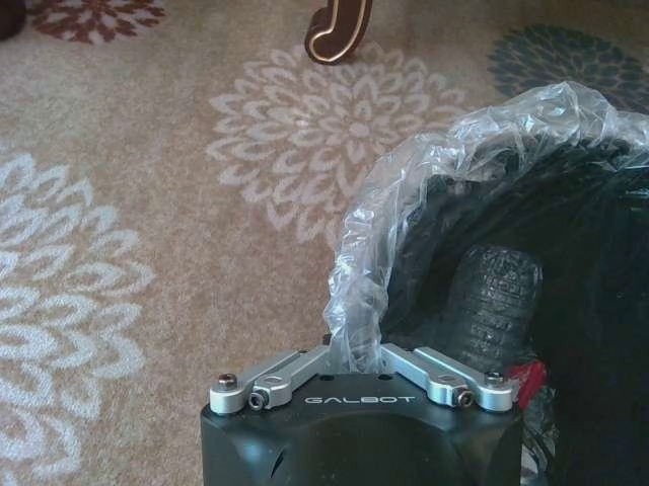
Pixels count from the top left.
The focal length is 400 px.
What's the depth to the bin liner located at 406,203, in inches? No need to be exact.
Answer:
approximately 7 in
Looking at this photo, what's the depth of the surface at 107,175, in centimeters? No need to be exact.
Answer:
approximately 53 cm
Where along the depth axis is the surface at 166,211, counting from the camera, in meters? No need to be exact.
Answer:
approximately 0.52 m
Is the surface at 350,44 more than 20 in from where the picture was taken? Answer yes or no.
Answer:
yes
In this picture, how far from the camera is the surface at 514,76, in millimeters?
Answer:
approximately 755 mm
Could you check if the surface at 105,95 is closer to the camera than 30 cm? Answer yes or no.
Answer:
no
